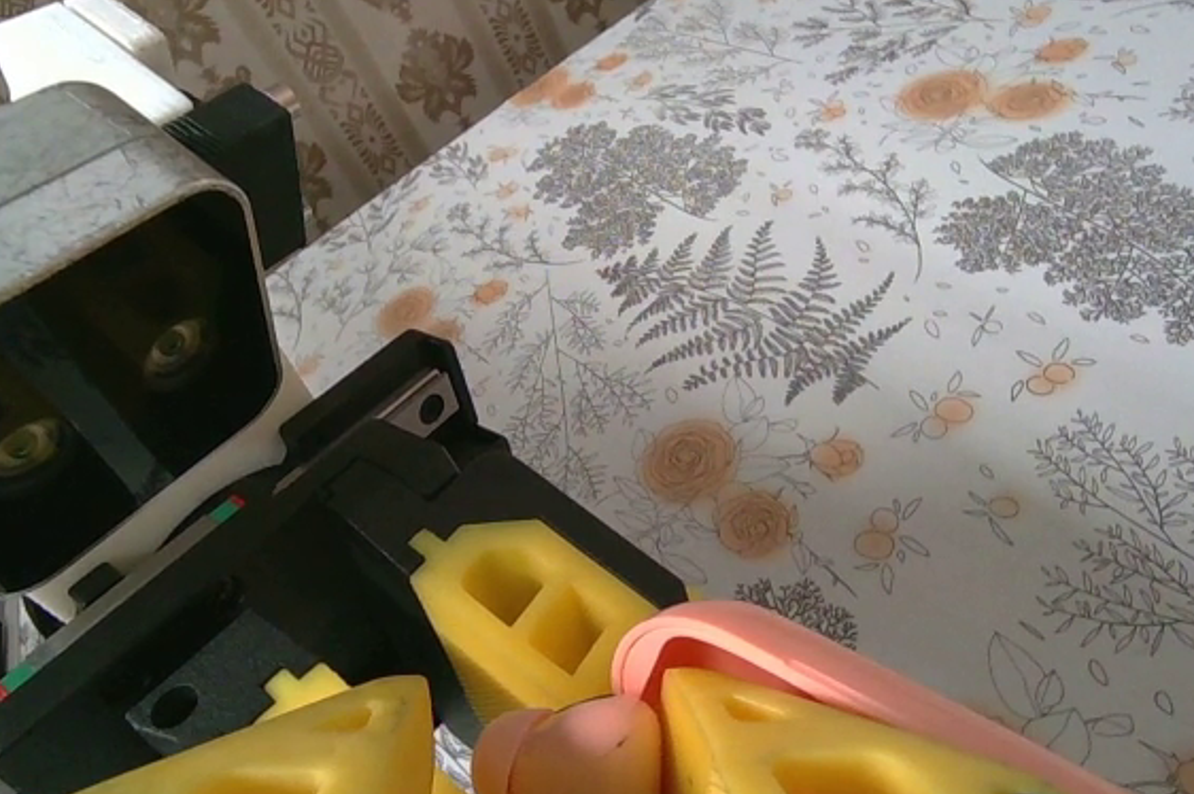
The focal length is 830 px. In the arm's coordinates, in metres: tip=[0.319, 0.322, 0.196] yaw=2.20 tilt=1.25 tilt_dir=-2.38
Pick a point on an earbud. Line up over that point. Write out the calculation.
Earbud: pixel (572, 773)
Spot straight below the gripper: (550, 712)
Gap right in the picture ≈ 0.003 m
Gap up in the picture ≈ -0.008 m
Picture right, in the arm's axes = (cos(yaw), sin(yaw)) = (cos(2.20), sin(2.20)) = (-0.589, 0.808)
Picture up, in the arm's axes = (-sin(yaw), cos(yaw)) = (-0.808, -0.589)
Move = gap right · picture right + gap up · picture up = 0.003 · (-0.589, 0.808) + (-0.008) · (-0.808, -0.589) = (0.005, 0.007) m
Target = tip + move = (0.319, 0.322) + (0.005, 0.007) = (0.324, 0.329) m
Distance to move = √(0.005² + 0.007²) = 0.009 m
Lined up already (within 0.02 m)? 0.009 < 0.02, so yes
